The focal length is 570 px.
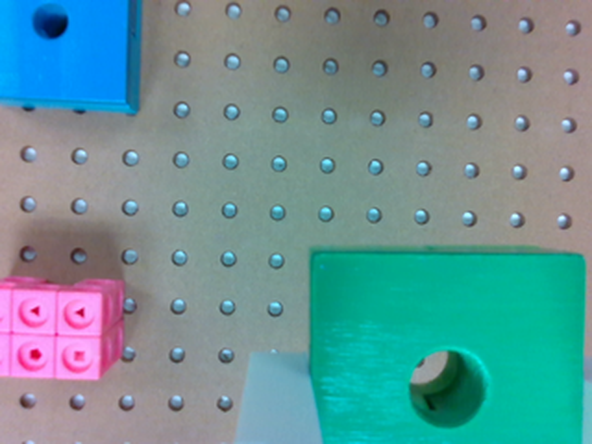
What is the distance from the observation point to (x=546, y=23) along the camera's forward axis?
11.78 inches

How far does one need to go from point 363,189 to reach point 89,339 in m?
0.15

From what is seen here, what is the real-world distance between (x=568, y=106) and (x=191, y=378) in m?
0.24

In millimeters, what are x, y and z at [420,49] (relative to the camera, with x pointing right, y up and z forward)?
(64, 89, 296)

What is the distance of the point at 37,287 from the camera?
26.0 centimetres

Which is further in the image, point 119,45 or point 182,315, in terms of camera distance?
point 182,315

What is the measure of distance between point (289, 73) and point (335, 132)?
3.9 cm

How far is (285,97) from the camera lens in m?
0.29

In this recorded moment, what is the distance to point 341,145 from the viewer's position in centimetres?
29.6

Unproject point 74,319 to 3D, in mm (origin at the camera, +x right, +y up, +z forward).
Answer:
(-100, -44, 257)

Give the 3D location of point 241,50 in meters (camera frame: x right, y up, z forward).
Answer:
(-0.029, 0.087, 0.291)

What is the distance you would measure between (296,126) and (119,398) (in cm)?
16.9

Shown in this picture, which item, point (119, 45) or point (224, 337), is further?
point (224, 337)

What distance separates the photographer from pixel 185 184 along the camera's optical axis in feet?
0.96

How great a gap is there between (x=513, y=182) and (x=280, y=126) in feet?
0.41

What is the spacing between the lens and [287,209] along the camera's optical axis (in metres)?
0.30

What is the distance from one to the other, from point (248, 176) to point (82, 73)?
92 mm

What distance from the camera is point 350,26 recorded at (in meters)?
0.29

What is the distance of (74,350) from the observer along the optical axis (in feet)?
0.85

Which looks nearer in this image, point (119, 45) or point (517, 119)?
point (119, 45)

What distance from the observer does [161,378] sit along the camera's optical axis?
0.30 m
